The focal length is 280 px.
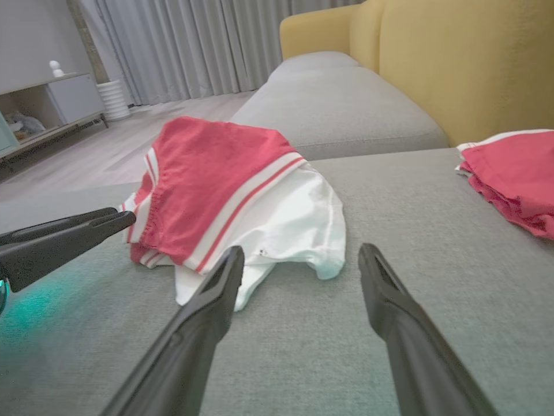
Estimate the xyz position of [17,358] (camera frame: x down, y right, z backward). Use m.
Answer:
(0.102, -0.178, -0.190)

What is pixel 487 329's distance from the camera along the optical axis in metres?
0.151

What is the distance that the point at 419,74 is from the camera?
81.8 cm

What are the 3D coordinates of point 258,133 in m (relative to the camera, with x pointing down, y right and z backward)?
(-0.075, -0.018, -0.298)

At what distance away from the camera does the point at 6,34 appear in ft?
7.701

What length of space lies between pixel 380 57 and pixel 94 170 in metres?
1.742

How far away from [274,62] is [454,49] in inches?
125.15

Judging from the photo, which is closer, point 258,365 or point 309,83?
point 258,365

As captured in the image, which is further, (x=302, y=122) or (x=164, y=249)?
(x=302, y=122)

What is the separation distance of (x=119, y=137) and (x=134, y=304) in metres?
2.612

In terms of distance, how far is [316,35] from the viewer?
101.19 inches

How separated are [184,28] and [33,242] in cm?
389.2

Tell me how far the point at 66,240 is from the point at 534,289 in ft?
1.001

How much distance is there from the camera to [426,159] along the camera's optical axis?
364mm

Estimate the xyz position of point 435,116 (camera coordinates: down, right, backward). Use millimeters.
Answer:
(-226, 392, -689)

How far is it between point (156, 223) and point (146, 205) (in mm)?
17

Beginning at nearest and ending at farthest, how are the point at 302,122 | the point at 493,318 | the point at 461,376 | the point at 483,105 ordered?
the point at 461,376 → the point at 493,318 → the point at 483,105 → the point at 302,122

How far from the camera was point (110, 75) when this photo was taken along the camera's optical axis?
344.7 centimetres

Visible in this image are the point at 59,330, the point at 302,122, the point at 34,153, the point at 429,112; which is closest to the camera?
the point at 59,330

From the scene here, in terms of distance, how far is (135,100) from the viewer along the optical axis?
380.7cm

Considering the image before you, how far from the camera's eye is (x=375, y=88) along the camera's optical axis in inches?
35.35

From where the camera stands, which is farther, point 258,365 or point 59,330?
point 59,330

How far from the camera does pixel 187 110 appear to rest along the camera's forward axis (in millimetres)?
3076
